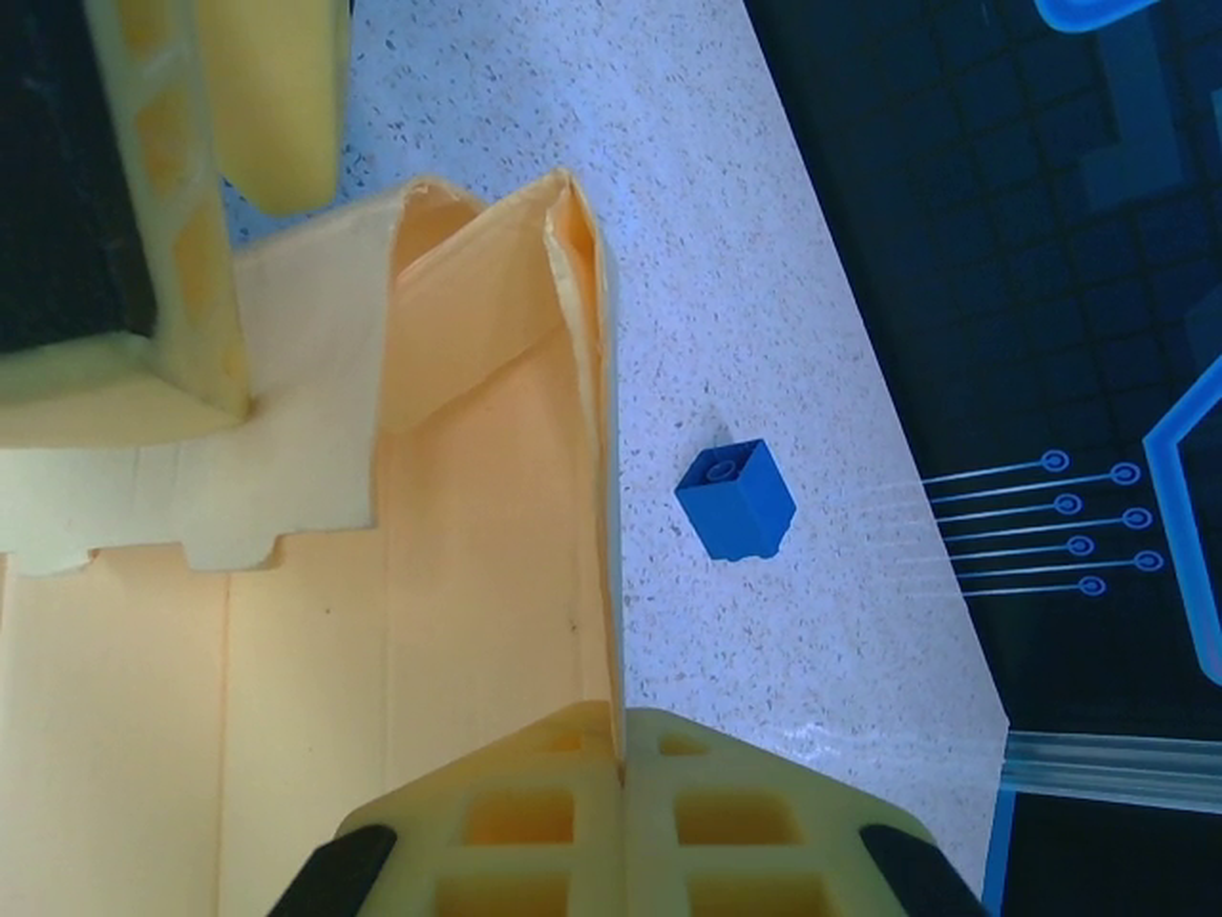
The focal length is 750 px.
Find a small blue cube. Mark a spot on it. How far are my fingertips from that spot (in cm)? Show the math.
Where the fingertips would meet: pixel (625, 744), depth ≈ 9.3 cm
Small blue cube: pixel (732, 491), depth ≈ 30.2 cm
Ahead = object depth - fingertip depth = 30.2 - 9.3 = 20.9 cm
Right of the fingertips ≈ 4.6 cm
Down from the fingertips ≈ -2.4 cm
Distance = √(ahead² + right² + down²) = √(20.9² + 4.6² + (-2.4)²) = 21.5 cm
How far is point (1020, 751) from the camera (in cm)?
64.0
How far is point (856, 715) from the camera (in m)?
0.414
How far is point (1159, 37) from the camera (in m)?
0.393
